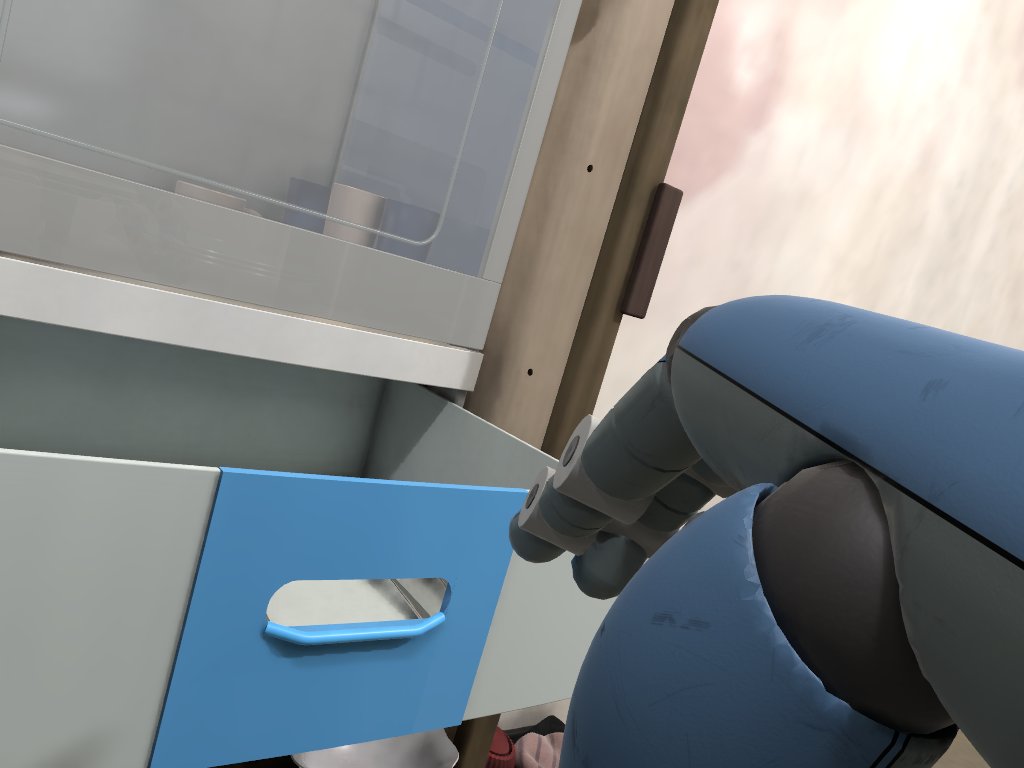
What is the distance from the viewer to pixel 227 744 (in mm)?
379

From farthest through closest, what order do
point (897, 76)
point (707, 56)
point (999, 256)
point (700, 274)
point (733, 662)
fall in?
point (999, 256) > point (897, 76) > point (700, 274) > point (707, 56) > point (733, 662)

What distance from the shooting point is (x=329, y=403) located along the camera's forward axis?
79.1 centimetres

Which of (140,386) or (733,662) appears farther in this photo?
(140,386)

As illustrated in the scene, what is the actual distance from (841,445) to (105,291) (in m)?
0.520

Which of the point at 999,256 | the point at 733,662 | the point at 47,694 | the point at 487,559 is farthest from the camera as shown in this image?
the point at 999,256

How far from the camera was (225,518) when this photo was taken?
13.72 inches

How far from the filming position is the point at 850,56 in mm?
1424

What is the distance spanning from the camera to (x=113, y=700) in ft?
1.129

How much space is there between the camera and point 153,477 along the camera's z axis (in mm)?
328

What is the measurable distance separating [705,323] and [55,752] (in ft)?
1.066

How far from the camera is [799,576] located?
4.24 inches

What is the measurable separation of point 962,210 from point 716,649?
2004mm

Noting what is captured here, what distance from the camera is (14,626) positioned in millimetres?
314

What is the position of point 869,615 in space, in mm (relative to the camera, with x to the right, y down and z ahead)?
(45, 29, 102)

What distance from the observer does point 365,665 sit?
41.5cm

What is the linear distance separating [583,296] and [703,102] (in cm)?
68.3

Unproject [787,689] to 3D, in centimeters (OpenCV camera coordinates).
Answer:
(3.6, 4.0, 10.6)

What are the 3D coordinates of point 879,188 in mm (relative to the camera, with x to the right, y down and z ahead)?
(720, -383, 1589)

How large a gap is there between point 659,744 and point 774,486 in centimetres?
4.4

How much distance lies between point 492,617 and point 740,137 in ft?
3.517

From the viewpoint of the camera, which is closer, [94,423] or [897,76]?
[94,423]

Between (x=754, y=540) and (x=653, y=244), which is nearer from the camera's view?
(x=754, y=540)
